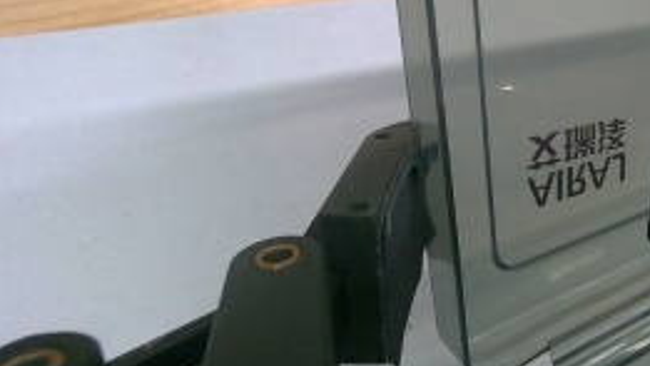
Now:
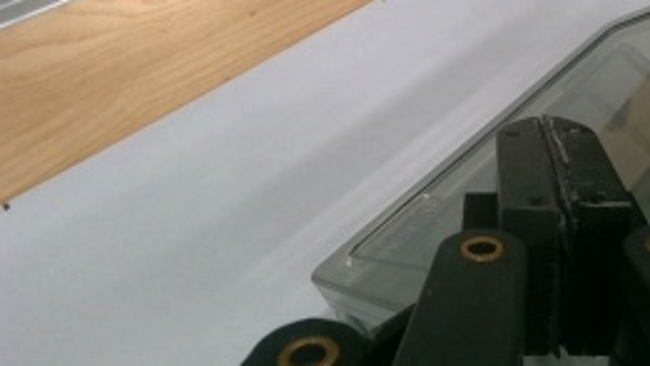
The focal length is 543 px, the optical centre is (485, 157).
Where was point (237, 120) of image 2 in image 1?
[366, 52]
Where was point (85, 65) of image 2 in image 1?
out of view
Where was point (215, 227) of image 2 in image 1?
[280, 200]
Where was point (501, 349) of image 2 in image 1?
on the gripper
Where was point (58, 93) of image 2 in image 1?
out of view
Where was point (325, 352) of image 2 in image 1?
on the gripper
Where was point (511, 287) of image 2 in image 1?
on the gripper
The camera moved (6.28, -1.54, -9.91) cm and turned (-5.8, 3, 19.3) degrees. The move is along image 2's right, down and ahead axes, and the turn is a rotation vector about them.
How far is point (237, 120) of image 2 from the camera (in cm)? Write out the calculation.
In image 1: (366, 52)
Lens distortion: small
Corrected for the turn = (366, 52) rotated by (5.8, -3, -19.3) degrees = (295, 45)
Parallax in y = 45 - 120 = -75 px
Pixels from centre = 45 - 157 = -112 px
Depth = (focal length * move down - pixels from centre * move ahead) / parallax = (543 * (-1.54) - (-112) * (-9.91)) / (-75) = (-836.22 - 1109.92) / (-75) = -1946.14 / (-75) = 25.9 cm
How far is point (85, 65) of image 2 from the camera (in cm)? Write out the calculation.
In image 1: out of view, so can't triangulate
Depth by eye: about 27.5 cm
